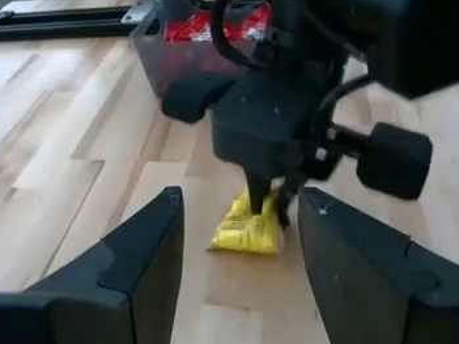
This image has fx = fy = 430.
Input: Would a 29cm advance of the TCP along its approach vector fall short of the yellow candy packet at (247, 232)?
(A) No (B) Yes
Output: A
Input: Please say if the yellow candy packet at (247, 232) is on the left or right of the tool.
(A) right (B) left
Output: A
Input: gripper cam: up or down to line up with the yellow candy packet at (247, 232)?
(A) down (B) up
Output: A
